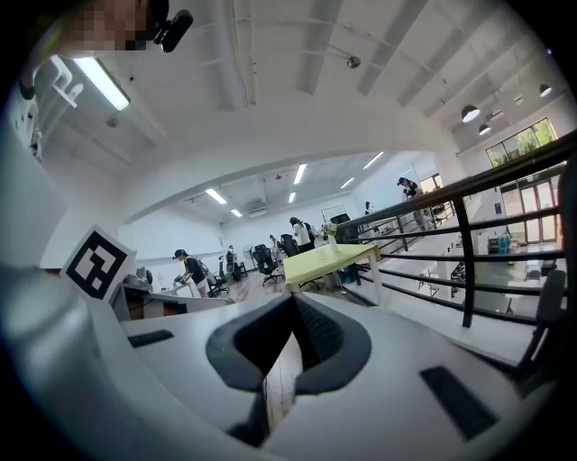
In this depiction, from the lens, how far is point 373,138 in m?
2.182

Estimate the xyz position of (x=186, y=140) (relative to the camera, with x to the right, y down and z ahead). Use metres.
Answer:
(-1.732, -1.432, 1.673)

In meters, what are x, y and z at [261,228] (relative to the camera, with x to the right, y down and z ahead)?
(-1.266, 0.058, 5.550)

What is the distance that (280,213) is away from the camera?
221.56 inches

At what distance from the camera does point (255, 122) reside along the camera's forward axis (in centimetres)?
184.8

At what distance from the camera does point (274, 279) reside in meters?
3.997

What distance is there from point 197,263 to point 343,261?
3.267m

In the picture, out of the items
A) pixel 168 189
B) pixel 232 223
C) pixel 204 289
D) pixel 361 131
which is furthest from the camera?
pixel 232 223

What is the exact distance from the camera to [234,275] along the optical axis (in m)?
5.084

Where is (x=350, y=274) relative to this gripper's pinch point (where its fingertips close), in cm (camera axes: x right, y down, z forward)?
(91.5, 68.0, 183.4)

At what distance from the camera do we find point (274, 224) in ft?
18.368

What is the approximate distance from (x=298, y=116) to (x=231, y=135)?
1172 millimetres

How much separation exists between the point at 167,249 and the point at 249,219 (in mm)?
3224

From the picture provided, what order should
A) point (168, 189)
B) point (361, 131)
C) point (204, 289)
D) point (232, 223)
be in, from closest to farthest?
point (168, 189), point (361, 131), point (204, 289), point (232, 223)

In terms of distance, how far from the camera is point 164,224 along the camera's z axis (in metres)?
3.030

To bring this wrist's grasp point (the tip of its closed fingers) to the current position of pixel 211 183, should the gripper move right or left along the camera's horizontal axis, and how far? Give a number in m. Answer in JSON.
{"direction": "left", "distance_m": 1.188}

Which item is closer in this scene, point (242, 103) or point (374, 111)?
point (242, 103)

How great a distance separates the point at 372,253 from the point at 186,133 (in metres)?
3.117

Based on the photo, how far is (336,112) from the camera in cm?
206.3

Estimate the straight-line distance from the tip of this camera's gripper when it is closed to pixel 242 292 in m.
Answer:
4.132

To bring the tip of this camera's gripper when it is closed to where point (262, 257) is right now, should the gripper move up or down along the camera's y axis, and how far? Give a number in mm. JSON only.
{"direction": "down", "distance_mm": 816}

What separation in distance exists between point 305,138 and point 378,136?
1644mm

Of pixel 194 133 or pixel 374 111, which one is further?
pixel 374 111

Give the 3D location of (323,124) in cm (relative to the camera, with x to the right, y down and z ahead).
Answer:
(55.2, -178.3, 200.8)

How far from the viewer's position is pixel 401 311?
895 mm

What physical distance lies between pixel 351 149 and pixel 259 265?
3515mm

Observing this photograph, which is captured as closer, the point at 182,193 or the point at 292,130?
the point at 182,193
